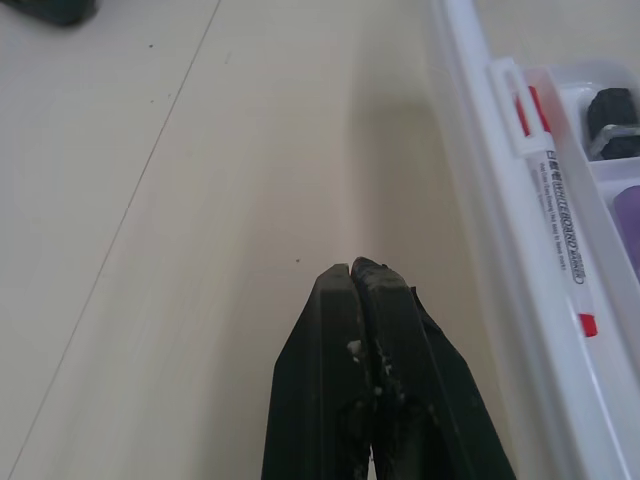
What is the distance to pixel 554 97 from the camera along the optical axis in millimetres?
211

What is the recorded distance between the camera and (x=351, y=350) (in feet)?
0.21

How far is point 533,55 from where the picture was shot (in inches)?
9.26

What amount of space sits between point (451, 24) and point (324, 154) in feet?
0.39

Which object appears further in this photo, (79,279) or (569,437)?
(79,279)

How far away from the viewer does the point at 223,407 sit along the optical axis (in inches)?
6.77

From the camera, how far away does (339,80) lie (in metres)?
0.24

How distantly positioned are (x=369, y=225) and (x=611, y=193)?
118 mm

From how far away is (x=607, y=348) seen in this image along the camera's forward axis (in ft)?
0.54

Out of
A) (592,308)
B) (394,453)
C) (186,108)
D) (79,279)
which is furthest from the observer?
(186,108)

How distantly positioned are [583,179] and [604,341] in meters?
0.08

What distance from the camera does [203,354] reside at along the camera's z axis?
0.601 ft

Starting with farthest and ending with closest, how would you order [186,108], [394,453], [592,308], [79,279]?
[186,108] → [79,279] → [592,308] → [394,453]

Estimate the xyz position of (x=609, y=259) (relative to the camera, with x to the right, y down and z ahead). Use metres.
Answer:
(0.131, 0.008, 0.177)

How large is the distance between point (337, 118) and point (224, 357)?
14.3cm

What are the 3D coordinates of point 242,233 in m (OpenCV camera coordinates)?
(-0.041, -0.005, 0.207)

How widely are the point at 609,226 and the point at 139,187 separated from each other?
0.797 feet

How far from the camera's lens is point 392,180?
0.20 m

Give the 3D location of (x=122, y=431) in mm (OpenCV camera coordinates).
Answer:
(-87, 84, 173)

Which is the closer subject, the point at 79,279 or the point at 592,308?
the point at 592,308

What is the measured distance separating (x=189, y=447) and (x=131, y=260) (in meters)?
0.10

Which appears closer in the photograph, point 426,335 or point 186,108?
point 426,335

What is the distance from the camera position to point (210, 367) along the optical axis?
0.592 ft
